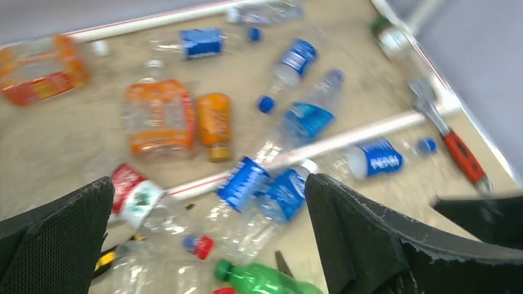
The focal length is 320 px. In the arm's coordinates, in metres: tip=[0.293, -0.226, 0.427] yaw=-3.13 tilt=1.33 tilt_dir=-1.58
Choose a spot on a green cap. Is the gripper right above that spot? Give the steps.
Green cap: at (223, 266)
Spot straight below the gripper: (204, 260)
Error right in the picture ≈ 0.030 m
Error up in the picture ≈ -0.006 m
Picture right, in the arm's axes = (cos(yaw), sin(yaw)) = (cos(-3.13), sin(-3.13)) = (-1.000, -0.012)
Picture up, in the arm's axes = (-sin(yaw), cos(yaw)) = (0.012, -1.000)
Move = error right * picture right + error up * picture up = 0.030 * (-1.000, -0.012) + (-0.006) * (0.012, -1.000) = (-0.030, 0.006) m
Goal = tip + move = (0.293, -0.226) + (-0.030, 0.006) = (0.263, -0.220) m
Length of the move = sqrt((-0.030)^2 + 0.006^2) = 0.031 m
Lined up (within 0.02 m)? 0.031 >= 0.02, so no
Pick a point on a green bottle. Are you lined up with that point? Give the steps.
Green bottle: at (263, 286)
Spot straight below the gripper: (204, 260)
Error right in the picture ≈ 0.086 m
Error up in the picture ≈ -0.034 m
Picture right, in the arm's axes = (cos(yaw), sin(yaw)) = (cos(-3.13), sin(-3.13)) = (-1.000, -0.012)
Picture up, in the arm's axes = (-sin(yaw), cos(yaw)) = (0.012, -1.000)
Move = error right * picture right + error up * picture up = 0.086 * (-1.000, -0.012) + (-0.034) * (0.012, -1.000) = (-0.086, 0.033) m
Goal = tip + move = (0.293, -0.226) + (-0.086, 0.033) = (0.207, -0.193) m
Length of the move = sqrt((-0.086)^2 + 0.033^2) = 0.092 m
Lined up (within 0.02 m)? 0.092 >= 0.02, so no
